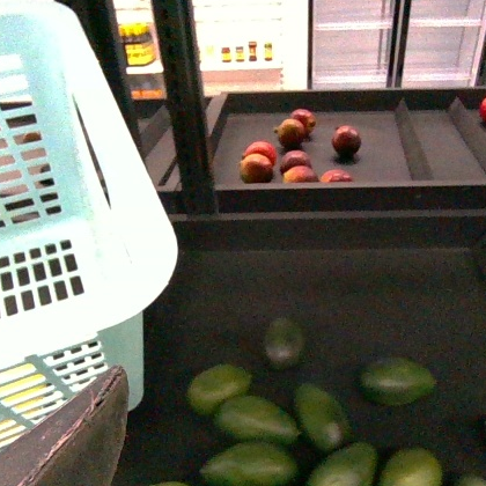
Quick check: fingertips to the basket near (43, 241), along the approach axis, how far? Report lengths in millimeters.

Approximately 317mm

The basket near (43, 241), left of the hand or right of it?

Left

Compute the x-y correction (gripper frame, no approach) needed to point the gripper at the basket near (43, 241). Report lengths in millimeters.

Left: 232mm; down: 113mm

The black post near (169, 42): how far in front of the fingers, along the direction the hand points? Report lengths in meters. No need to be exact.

Approximately 0.37m

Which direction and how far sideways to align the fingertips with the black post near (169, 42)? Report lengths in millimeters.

Left: 104mm

